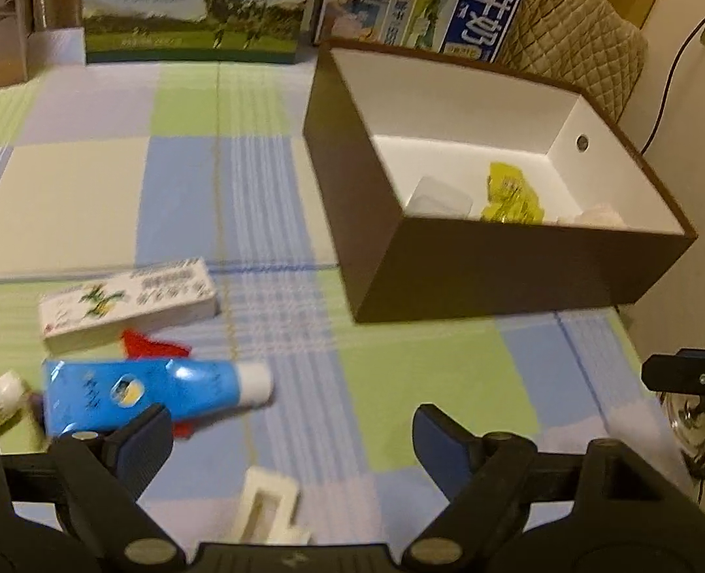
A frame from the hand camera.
range to the spot at (445, 462): 117 mm.
the spot at (172, 25) distance from viewpoint: 499 mm.
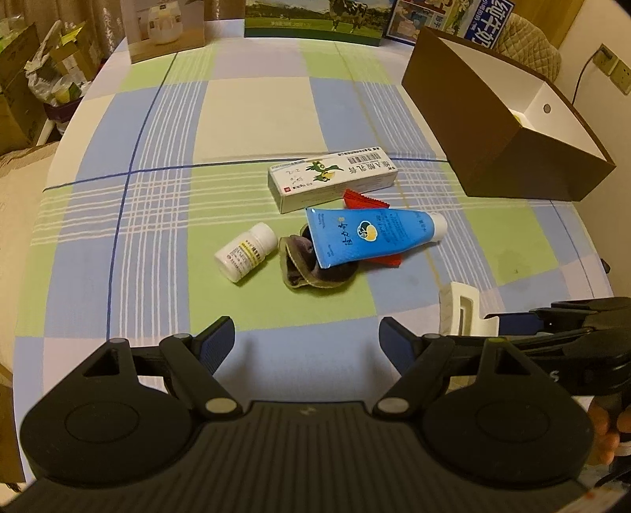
range to the spot at (525, 362): 69 mm.
the spot at (494, 197) distance from viewpoint: 327 mm.
